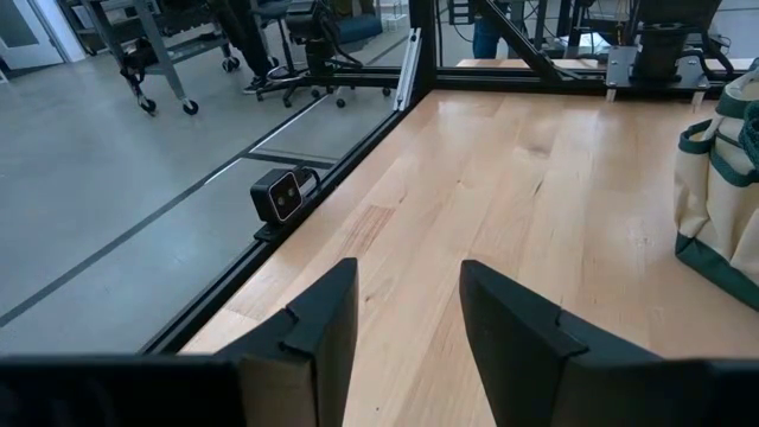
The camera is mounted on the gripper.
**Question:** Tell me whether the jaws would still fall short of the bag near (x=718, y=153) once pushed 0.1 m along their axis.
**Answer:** Yes.

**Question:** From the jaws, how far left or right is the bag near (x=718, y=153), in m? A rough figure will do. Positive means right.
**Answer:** 0.24

